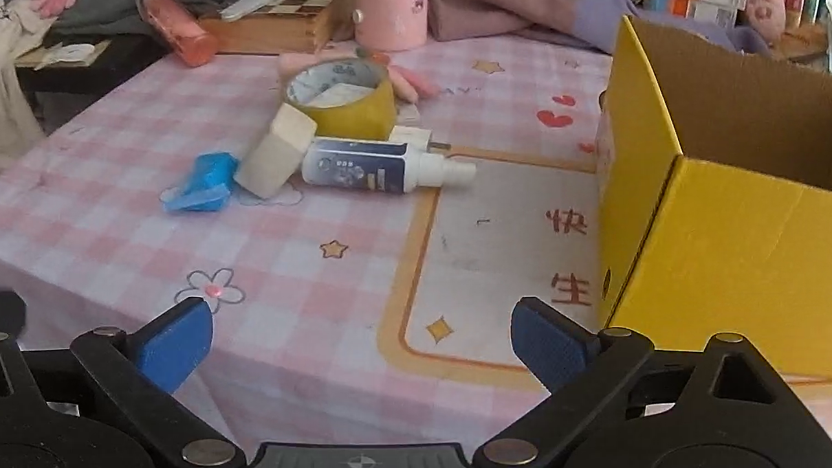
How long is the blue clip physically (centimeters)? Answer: Approximately 5.2 cm
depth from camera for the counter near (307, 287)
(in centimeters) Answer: Approximately 27.7 cm
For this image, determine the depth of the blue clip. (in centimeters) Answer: Approximately 32.5 cm
